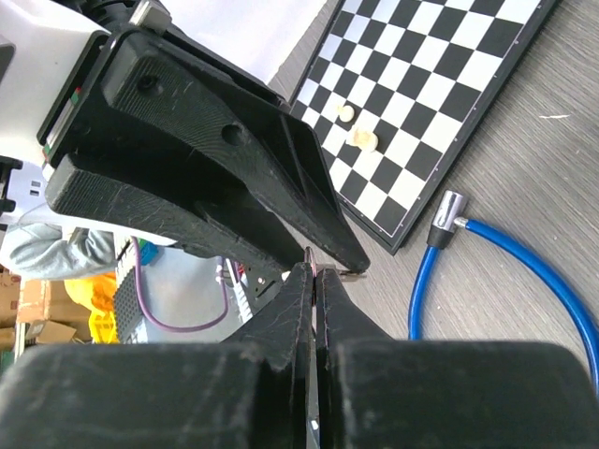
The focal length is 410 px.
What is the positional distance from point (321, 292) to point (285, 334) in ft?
0.100

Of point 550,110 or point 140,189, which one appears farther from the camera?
point 550,110

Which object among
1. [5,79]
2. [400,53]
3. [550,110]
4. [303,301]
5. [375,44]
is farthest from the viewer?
[375,44]

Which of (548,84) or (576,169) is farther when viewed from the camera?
(548,84)

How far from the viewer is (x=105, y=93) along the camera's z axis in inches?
5.31

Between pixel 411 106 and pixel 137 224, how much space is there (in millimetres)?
379

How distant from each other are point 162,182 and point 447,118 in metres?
0.346

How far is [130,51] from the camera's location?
0.128 m

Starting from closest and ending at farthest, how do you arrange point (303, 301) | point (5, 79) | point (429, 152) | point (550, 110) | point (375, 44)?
point (303, 301), point (5, 79), point (550, 110), point (429, 152), point (375, 44)

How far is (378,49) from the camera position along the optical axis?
51.5 centimetres

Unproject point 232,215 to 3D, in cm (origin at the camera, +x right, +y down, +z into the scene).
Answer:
(-2.9, -0.4, 18.0)

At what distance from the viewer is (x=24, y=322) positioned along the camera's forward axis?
2877 mm

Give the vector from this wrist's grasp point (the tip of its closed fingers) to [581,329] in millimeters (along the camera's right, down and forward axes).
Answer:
(220, 67, 158)

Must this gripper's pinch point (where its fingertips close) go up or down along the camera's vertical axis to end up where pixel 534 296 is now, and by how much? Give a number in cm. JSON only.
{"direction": "down", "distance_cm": 4.8}

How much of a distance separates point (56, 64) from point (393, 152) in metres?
0.381

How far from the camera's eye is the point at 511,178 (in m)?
0.381

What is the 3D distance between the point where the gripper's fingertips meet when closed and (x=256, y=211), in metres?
0.059

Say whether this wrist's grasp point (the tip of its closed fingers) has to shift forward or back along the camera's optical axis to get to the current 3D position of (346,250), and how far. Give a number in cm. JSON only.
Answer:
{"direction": "forward", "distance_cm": 2.2}

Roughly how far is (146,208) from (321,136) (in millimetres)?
435

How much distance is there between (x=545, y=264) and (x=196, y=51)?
1.074ft

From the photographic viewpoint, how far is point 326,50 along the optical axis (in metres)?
0.593

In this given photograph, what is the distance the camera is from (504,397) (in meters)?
0.031

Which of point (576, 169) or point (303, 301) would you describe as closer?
point (303, 301)

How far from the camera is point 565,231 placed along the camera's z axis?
337 millimetres

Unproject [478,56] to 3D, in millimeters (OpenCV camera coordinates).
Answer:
(185, -174, 405)

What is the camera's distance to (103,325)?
2784 mm

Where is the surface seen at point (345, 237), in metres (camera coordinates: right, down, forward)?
(0.021, 0.006, 0.178)
